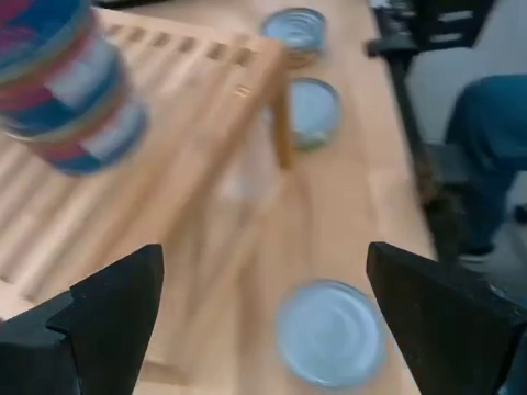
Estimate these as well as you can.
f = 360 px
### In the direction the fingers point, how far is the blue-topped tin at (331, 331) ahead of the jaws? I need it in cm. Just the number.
13.8

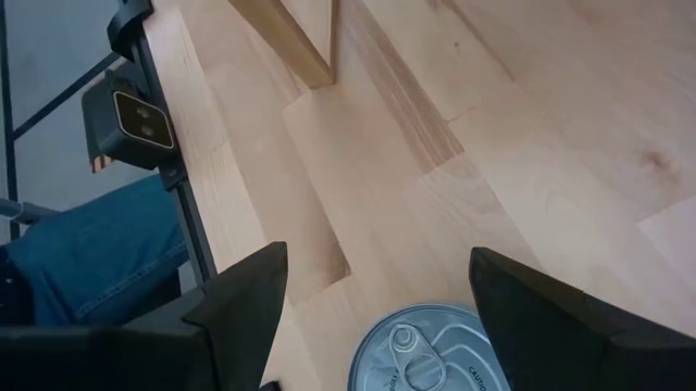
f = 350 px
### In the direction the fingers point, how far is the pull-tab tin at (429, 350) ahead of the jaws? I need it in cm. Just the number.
2.8

